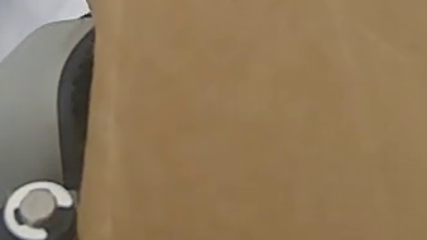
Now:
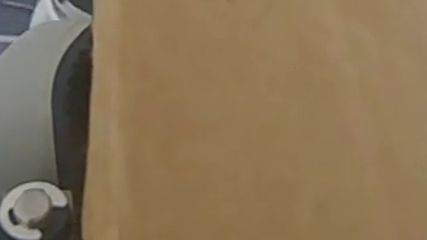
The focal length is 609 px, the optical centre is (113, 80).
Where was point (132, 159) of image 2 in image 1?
moved
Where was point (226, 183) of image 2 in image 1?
moved
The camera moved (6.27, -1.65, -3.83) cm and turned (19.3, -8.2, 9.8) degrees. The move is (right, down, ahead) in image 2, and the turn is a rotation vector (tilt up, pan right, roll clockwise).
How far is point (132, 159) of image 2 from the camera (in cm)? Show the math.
Match in image 1: it moved, so can't triangulate
Estimated depth ≈ 7.2 cm
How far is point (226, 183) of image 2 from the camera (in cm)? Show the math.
Match in image 1: it moved, so can't triangulate
Estimated depth ≈ 7.1 cm
